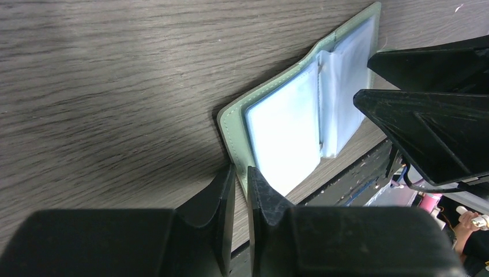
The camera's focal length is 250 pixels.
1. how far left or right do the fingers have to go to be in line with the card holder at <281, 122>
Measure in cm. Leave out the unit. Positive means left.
-2.6
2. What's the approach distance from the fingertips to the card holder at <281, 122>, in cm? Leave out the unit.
2.6
